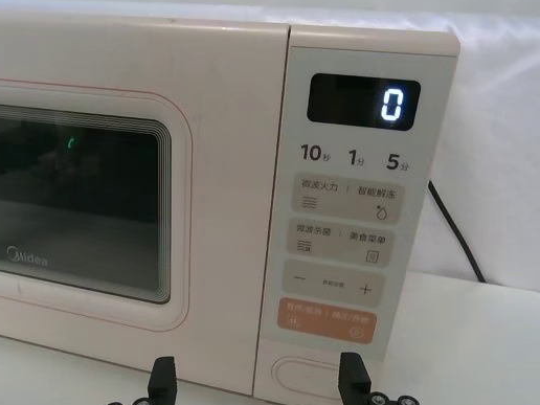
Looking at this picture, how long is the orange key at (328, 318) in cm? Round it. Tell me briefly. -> Estimated 6 cm.
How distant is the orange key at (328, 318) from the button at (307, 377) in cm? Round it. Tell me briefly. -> Around 5 cm.
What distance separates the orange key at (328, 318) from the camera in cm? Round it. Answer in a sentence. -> Its depth is about 26 cm.
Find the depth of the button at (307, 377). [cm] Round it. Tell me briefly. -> 28 cm from the camera.
